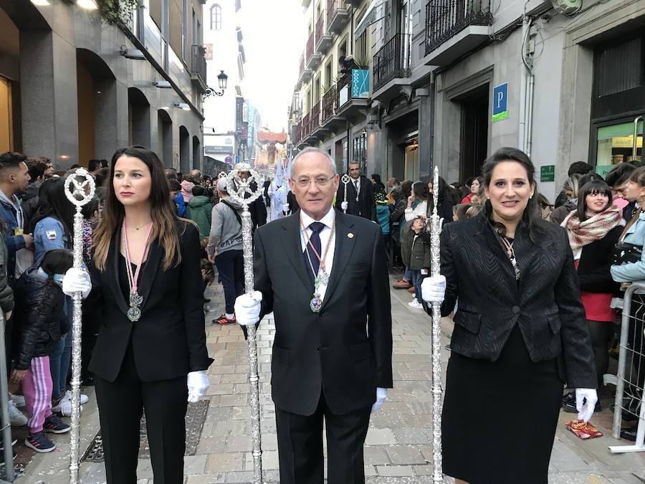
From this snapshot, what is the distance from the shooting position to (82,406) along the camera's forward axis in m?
4.51

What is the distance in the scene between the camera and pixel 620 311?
4504 millimetres

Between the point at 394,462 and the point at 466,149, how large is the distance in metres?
10.8

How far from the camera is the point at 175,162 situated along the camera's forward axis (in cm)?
2052

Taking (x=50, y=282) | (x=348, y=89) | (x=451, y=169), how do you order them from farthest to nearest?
(x=348, y=89), (x=451, y=169), (x=50, y=282)

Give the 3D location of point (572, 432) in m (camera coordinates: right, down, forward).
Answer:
(1.98, 1.50, 4.05)

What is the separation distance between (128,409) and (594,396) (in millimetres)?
2335

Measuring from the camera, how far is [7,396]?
11.0 feet

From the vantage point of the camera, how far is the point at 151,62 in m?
15.1

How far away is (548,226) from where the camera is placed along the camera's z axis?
2.64 meters

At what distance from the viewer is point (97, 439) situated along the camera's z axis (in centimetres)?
391

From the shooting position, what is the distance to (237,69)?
69562 millimetres

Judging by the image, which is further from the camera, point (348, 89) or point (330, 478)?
point (348, 89)

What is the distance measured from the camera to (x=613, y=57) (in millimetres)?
7586

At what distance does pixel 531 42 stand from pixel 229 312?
6972 millimetres

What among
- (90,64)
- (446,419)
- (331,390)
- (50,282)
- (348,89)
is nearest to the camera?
(331,390)

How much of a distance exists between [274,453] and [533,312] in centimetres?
220

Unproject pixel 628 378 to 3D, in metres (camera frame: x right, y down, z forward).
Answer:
(2.63, 1.18, 4.40)

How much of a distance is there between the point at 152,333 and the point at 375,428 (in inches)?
90.8

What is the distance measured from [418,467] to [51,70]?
26.8 feet

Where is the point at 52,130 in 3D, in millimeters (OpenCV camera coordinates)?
(-4409, -1827, 8367)

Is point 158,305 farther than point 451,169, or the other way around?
point 451,169

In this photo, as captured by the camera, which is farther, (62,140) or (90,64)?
(90,64)
